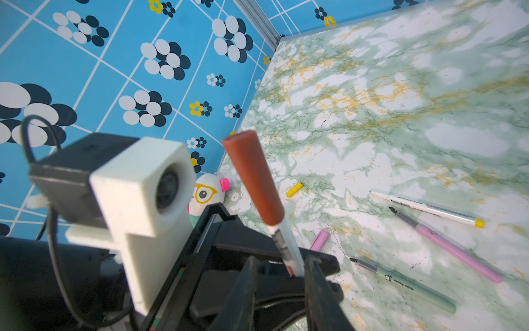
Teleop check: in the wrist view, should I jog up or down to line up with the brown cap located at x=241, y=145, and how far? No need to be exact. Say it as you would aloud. Up: six centimetres
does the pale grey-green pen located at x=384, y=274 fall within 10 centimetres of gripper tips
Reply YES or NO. NO
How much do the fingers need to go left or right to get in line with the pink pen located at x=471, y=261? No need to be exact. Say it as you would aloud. Right: twenty-three centimetres
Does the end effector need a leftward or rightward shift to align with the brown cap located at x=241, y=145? Left
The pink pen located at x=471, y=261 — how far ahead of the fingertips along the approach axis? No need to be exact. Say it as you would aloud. Eight centimetres
